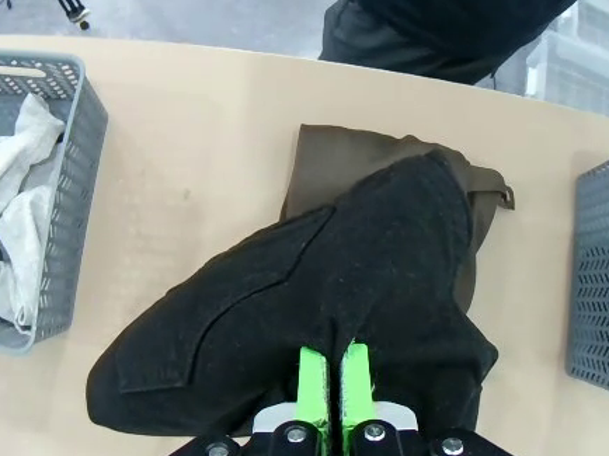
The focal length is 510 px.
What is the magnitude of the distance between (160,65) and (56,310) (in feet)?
1.05

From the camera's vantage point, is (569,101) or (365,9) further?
(569,101)

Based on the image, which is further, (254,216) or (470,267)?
(254,216)

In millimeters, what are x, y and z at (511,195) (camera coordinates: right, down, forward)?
(262, -40, 605)

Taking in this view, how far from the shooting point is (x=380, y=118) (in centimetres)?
61.1

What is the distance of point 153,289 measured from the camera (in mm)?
569

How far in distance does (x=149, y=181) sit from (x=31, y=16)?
137.3 cm

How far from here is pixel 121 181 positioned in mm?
579

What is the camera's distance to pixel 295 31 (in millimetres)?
1542

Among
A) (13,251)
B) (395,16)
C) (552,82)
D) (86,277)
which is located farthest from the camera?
(552,82)

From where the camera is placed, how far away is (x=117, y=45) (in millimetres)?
596

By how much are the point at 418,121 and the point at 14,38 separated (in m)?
0.56

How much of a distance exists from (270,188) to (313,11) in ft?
3.84

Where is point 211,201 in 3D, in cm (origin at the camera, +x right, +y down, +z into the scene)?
(-10.9, -3.1, 58.5)

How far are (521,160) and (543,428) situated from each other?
0.36m

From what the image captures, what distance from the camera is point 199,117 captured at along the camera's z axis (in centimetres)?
59.4

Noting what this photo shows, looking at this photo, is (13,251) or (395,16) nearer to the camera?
(13,251)

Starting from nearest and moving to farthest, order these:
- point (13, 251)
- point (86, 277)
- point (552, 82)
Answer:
1. point (13, 251)
2. point (86, 277)
3. point (552, 82)

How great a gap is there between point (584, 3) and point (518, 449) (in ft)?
5.77

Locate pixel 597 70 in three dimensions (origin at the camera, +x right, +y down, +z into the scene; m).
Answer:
(1.023, -0.549, 1.512)

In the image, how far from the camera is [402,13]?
67.0 cm

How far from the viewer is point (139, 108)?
589 mm

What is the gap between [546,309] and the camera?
60.3cm
